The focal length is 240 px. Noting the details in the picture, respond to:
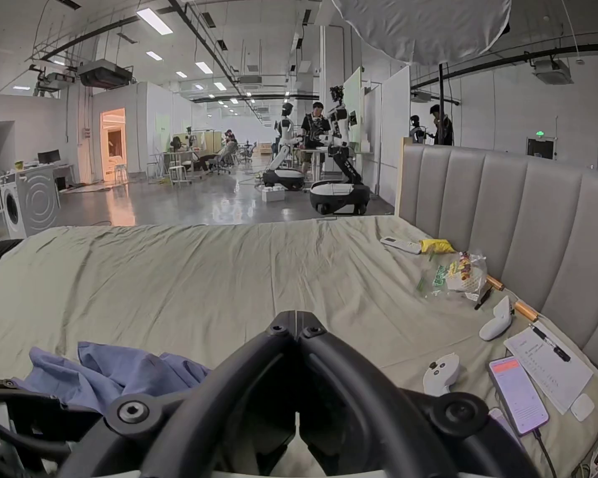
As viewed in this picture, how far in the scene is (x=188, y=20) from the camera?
3.060 metres

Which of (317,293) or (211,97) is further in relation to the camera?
(211,97)

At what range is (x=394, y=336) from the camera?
40.9 centimetres

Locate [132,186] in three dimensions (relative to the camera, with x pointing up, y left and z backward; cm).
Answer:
(120.9, 418.4, -490.8)

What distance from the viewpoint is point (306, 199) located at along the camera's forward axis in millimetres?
3545

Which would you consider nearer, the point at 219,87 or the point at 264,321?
the point at 264,321

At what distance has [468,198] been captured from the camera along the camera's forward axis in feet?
2.000

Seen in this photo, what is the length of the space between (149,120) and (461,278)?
763.2 centimetres

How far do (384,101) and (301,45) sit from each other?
4.797m

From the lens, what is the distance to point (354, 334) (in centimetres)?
42.4

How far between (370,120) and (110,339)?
4185 millimetres

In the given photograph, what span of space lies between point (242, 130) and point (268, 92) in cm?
166.2

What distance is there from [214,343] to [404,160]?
3.327 feet

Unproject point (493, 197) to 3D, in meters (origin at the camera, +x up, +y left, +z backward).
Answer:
(0.098, -0.542, -0.509)

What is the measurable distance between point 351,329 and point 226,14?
25.045ft

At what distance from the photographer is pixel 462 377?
293mm

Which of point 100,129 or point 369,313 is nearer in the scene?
point 369,313

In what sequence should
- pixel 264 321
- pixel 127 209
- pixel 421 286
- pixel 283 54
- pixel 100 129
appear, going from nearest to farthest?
pixel 264 321
pixel 421 286
pixel 127 209
pixel 100 129
pixel 283 54

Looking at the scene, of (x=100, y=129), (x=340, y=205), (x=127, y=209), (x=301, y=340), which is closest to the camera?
(x=301, y=340)

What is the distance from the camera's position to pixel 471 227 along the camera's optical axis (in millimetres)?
610

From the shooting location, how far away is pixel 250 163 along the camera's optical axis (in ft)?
21.202

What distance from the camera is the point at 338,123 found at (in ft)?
7.898

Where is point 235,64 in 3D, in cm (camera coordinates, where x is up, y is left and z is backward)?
(565.4, 210.7, -616.0)
